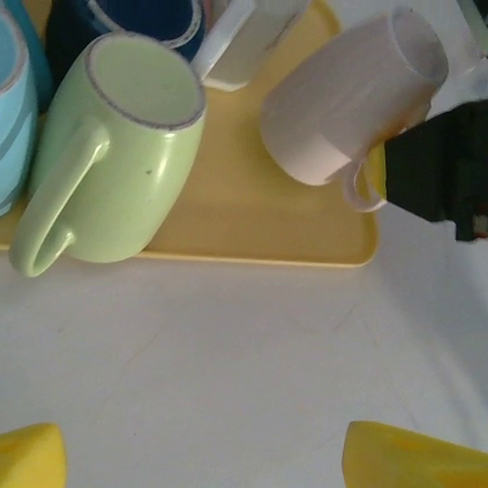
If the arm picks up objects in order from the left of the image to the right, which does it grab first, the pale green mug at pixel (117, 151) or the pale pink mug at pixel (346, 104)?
the pale green mug
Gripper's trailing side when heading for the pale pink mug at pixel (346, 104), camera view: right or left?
left
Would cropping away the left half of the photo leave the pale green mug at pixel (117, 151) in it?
no
